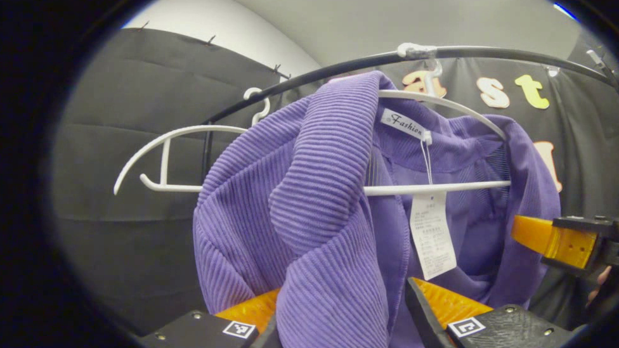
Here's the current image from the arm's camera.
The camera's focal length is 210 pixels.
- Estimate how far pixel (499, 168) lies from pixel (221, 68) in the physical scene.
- 141.2 centimetres
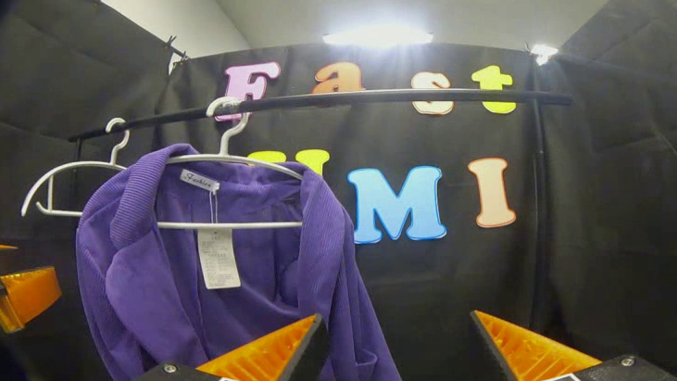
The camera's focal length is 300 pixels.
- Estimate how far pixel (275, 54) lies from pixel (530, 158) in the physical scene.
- 122.9 centimetres
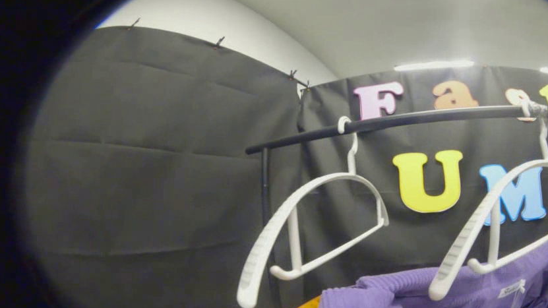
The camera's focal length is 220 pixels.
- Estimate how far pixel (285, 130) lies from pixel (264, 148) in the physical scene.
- 85.8 centimetres
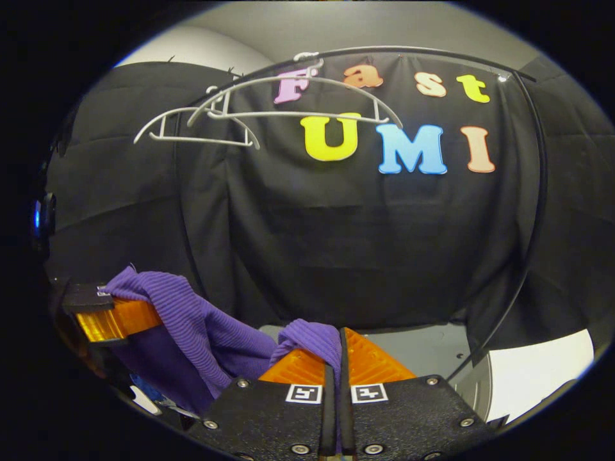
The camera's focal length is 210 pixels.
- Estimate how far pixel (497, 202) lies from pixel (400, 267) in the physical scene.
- 65.0 centimetres
